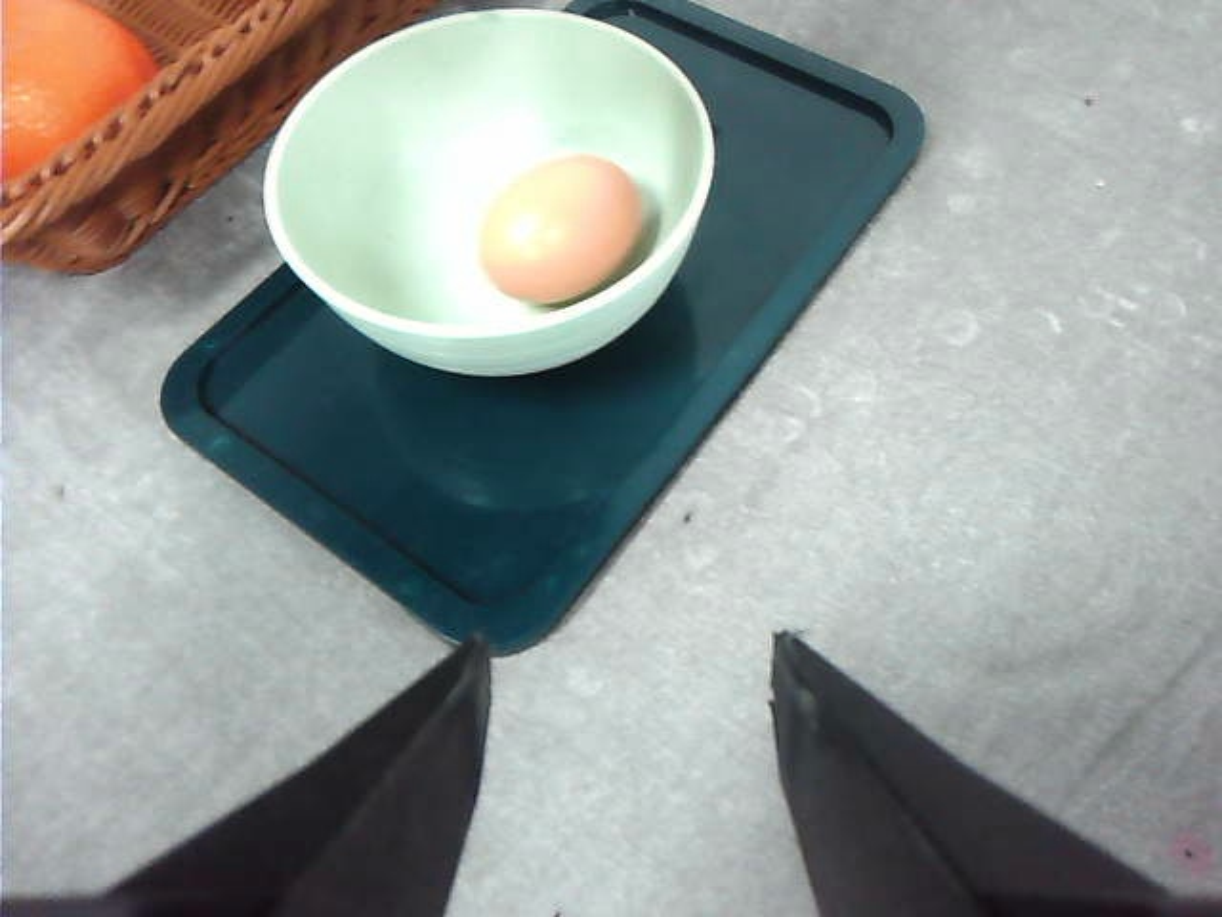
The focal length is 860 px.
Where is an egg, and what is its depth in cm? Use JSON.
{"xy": [562, 230], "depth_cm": 27.7}
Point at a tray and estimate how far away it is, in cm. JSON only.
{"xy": [482, 497], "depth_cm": 27.5}
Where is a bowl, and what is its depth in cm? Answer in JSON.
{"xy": [392, 157], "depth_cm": 29.5}
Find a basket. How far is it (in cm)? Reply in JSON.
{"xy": [239, 58], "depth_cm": 29.0}
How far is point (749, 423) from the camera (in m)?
0.286
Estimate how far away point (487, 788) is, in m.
0.238
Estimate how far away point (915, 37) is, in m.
0.368
